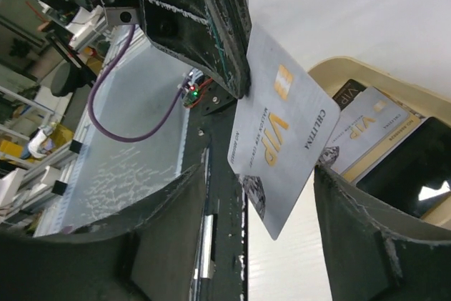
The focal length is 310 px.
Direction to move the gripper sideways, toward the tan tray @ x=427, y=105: right.
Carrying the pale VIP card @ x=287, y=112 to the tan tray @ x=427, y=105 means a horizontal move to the right in the frame.
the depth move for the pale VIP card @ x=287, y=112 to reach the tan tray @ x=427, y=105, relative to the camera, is farther
